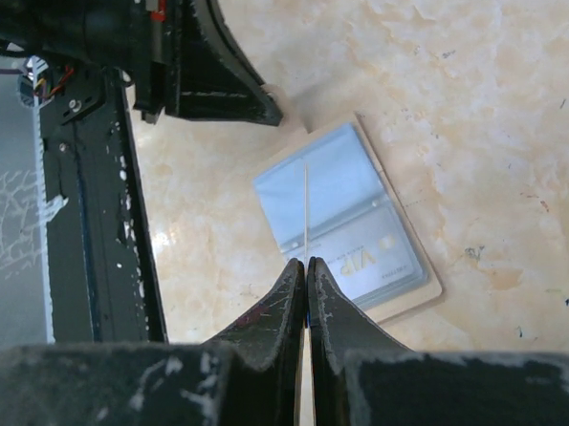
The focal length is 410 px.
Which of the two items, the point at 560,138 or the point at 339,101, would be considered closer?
the point at 560,138

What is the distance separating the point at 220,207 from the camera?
0.380 metres

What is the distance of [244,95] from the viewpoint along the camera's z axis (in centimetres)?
31.1

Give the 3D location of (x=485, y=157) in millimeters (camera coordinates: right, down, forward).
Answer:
(142, -40, 281)

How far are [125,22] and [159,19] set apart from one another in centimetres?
3.0

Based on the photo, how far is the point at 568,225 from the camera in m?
0.248

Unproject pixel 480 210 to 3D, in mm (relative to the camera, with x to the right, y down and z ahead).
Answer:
(136, -2, 275)

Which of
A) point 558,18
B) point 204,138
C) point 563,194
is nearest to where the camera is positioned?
point 563,194

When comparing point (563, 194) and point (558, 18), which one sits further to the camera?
point (558, 18)

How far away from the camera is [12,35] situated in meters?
0.273

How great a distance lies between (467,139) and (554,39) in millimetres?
92

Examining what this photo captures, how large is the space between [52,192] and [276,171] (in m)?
0.287

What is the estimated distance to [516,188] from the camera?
267 millimetres

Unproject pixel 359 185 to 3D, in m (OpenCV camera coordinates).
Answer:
(0.057, -0.021, 0.313)

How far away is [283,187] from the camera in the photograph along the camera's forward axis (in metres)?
0.343

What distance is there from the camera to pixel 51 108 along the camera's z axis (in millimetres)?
521

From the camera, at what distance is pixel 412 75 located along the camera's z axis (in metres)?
0.319

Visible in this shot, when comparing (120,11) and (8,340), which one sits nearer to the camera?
(120,11)

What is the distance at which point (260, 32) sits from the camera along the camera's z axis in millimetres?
402

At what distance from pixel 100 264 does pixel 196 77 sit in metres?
0.232

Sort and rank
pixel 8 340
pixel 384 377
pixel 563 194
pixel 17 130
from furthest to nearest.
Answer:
pixel 17 130
pixel 8 340
pixel 563 194
pixel 384 377

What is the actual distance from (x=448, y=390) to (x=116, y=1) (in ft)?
0.964

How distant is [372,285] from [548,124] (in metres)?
0.163
